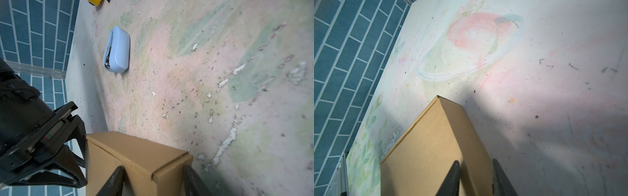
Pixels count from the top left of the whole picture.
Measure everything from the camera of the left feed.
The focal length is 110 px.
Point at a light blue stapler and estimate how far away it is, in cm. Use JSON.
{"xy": [117, 51], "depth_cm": 15.6}
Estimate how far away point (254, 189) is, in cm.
7.3
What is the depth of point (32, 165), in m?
0.106
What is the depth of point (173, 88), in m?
0.117
